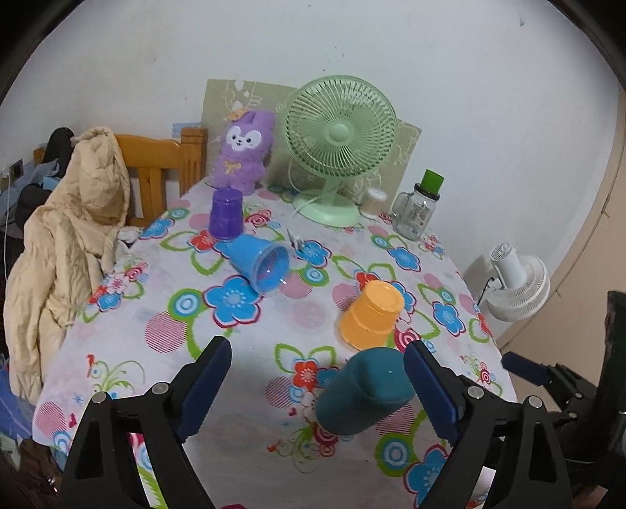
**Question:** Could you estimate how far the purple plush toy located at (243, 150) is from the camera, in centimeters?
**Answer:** 49.7 cm

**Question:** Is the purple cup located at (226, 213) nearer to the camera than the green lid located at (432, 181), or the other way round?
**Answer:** the purple cup

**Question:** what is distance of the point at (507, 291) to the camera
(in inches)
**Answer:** 26.0 in

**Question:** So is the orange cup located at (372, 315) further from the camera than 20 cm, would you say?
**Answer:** yes

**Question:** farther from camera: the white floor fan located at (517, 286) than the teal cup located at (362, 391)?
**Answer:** yes

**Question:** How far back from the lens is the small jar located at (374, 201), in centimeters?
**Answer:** 60.3 cm

